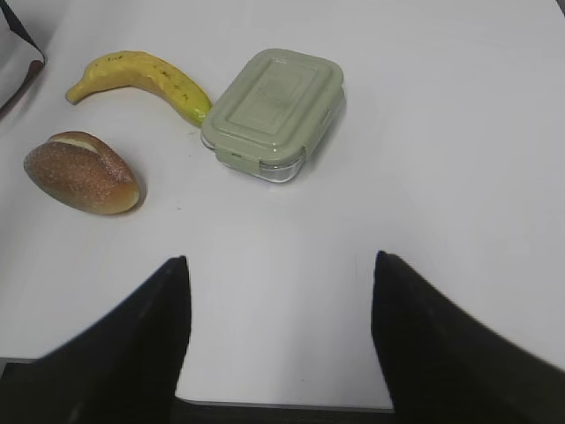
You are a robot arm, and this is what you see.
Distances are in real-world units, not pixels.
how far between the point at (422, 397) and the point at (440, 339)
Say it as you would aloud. sixteen millimetres
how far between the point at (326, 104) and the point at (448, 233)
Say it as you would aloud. one hundred fifty-eight millimetres
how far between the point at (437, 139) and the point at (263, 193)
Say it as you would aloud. one hundred eighty-four millimetres
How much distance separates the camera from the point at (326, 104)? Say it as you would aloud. four hundred one millimetres
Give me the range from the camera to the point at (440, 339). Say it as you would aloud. seventy-nine millimetres
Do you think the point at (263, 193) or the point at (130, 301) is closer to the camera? the point at (130, 301)
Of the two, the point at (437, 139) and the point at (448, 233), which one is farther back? the point at (437, 139)
